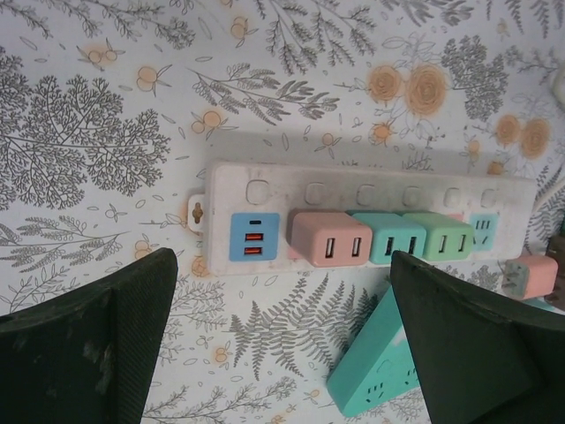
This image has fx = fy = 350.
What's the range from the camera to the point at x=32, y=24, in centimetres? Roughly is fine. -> 19cm
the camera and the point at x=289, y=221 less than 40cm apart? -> yes
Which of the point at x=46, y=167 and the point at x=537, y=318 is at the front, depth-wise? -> the point at x=537, y=318
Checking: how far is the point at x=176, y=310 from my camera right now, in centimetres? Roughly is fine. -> 26cm
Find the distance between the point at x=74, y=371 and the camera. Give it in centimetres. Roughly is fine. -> 8cm
